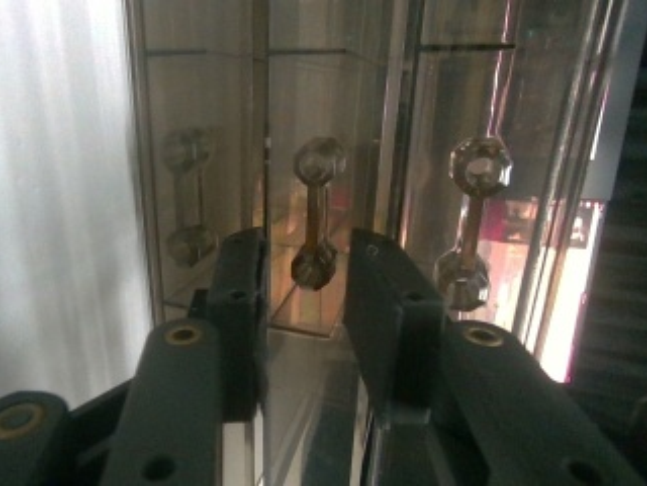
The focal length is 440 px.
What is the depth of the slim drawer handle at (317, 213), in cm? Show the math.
Physical size: about 3.4 cm
Opposite edges: (316, 290), (319, 138)
Size in the image = sqrt((319 - 316)^2 + (290 - 138)^2) = 152 px
Depth = focal length * physical size / size in the image = 440 * 3.4 / 152 = 9.8 cm
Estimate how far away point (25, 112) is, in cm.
8.7
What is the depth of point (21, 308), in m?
0.091
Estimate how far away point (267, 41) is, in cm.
9.9
